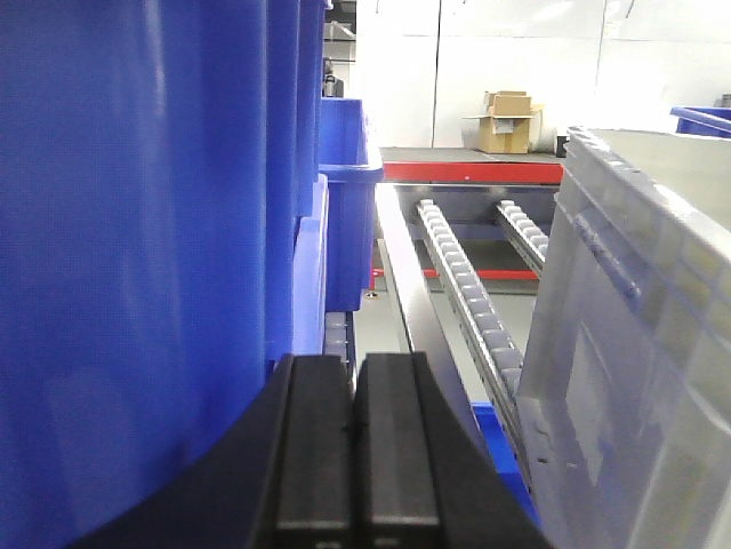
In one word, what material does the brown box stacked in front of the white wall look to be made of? Cardboard
distance pixel (43, 408) and pixel (696, 172)
I need it in millimetres. 419
Straight-line distance, the box wall at (640, 344) to pixel (121, 400)? I need it in millimetres. 230
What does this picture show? A view past a dark gripper of metal rails with rollers, running between blue plastic on the left and a translucent whitish bin on the right, with a white wall behind.
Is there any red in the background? Yes, a red horizontal bar.
From the camera's point of view, is pixel (121, 400) or pixel (210, 442) farther away? pixel (210, 442)
Okay, pixel (580, 153) versus the box wall at (640, 344): which one's closer to the camera? box wall at (640, 344)
